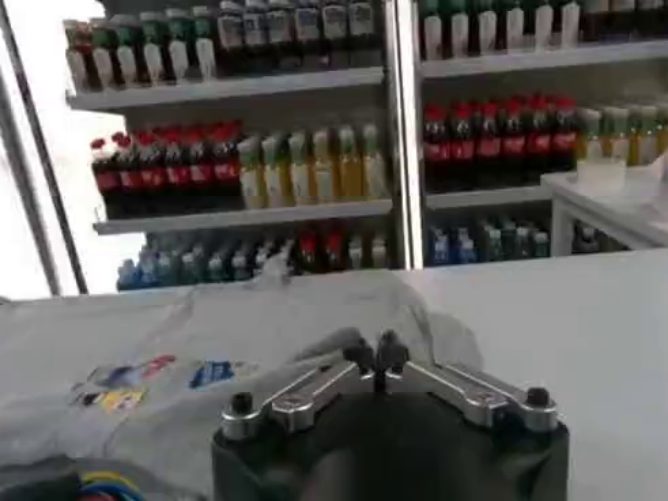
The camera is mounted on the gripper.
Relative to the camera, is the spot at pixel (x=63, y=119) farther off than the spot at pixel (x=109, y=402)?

Yes.

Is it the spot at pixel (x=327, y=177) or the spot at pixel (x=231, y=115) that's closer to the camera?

The spot at pixel (x=327, y=177).

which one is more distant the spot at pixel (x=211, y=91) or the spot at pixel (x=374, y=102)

The spot at pixel (x=374, y=102).

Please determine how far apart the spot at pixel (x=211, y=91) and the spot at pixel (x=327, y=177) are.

1.3 ft.

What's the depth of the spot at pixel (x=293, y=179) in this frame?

4.3 ft.

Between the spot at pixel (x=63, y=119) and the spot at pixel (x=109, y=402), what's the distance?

6.5 ft.

